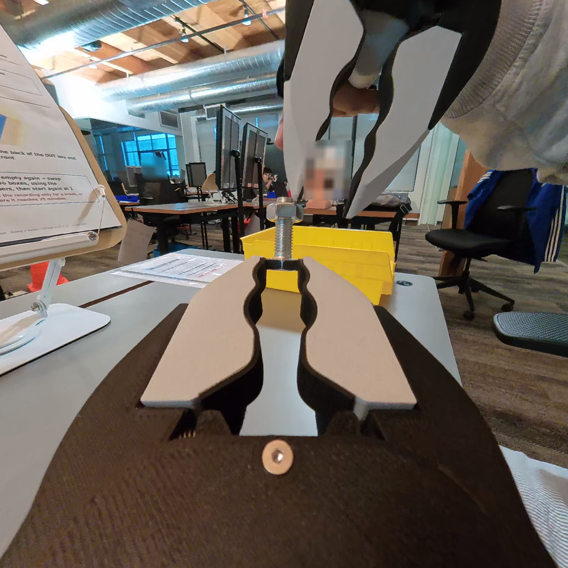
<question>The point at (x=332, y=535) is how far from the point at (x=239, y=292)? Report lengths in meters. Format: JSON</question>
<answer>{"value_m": 0.07}</answer>
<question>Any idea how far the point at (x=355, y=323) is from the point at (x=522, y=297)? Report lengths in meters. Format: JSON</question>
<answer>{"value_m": 2.99}</answer>
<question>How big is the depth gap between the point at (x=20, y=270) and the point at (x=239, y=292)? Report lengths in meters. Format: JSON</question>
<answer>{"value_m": 2.87}</answer>
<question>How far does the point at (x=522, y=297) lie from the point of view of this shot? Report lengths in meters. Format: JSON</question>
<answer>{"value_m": 2.27}</answer>
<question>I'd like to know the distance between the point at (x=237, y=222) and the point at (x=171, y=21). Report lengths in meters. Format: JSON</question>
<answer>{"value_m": 3.55}</answer>
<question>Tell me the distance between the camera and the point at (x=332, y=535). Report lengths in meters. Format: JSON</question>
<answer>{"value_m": 0.04}</answer>
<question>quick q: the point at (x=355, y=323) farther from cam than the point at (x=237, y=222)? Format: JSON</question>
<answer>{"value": false}</answer>
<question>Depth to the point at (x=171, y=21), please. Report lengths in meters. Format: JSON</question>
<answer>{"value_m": 4.05}</answer>
